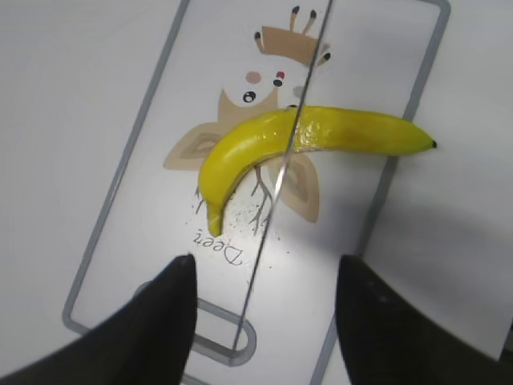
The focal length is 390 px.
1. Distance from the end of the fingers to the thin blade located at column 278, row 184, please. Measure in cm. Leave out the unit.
20.9
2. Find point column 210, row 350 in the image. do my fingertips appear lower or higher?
higher
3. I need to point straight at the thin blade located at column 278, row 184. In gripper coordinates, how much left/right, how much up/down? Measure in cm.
1.3 to the right, then 4.5 down
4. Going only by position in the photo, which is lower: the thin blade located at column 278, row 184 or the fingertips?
the fingertips
